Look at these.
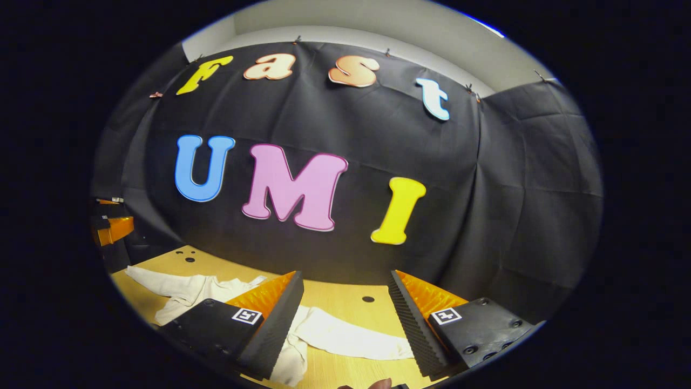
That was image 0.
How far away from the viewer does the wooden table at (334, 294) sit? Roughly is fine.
65 cm or so.
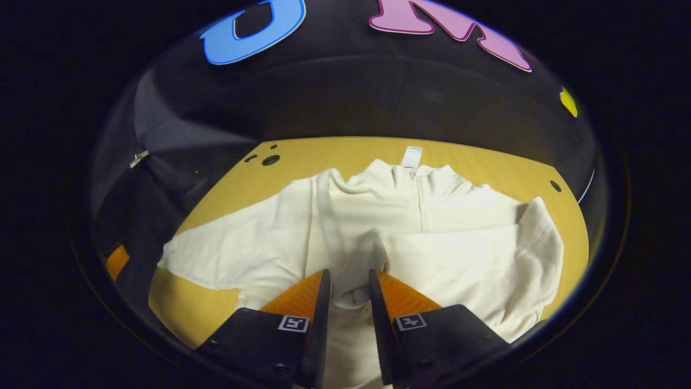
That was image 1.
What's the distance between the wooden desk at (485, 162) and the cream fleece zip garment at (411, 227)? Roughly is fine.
Close to 34 cm.
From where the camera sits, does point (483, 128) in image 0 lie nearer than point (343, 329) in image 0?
no
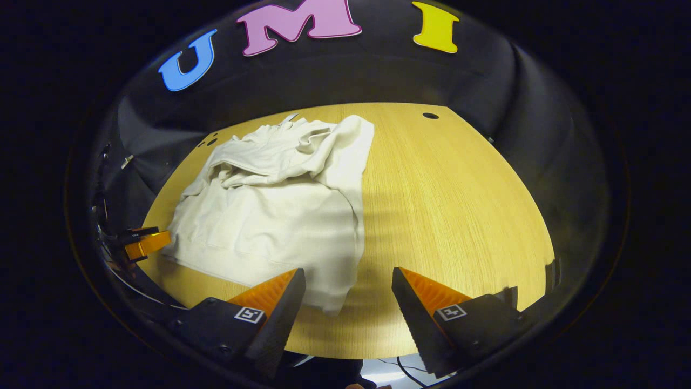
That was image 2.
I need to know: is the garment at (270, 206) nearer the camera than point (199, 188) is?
yes
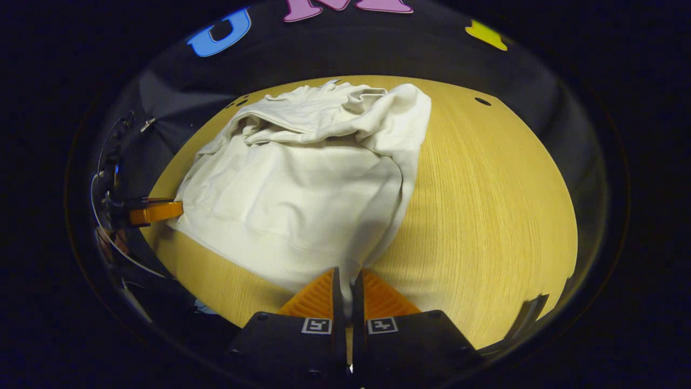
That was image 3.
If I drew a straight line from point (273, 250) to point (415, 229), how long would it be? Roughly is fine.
About 15 cm, straight-line.
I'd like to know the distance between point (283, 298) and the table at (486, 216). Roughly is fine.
Roughly 25 cm in a straight line.
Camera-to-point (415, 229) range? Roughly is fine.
Somewhere near 17 cm.
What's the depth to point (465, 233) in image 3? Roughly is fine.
Depth: 15 cm.
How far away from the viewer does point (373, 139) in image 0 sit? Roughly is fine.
Depth: 62 cm.
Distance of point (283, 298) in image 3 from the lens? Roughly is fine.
Around 14 cm.
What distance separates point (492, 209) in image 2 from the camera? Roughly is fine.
It's 23 cm away.
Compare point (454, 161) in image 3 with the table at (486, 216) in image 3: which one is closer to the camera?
Should be the table at (486, 216) in image 3.
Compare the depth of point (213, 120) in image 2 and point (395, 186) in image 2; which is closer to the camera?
Going with point (395, 186) in image 2.
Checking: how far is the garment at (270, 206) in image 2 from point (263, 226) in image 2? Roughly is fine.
Around 4 cm, point to point.
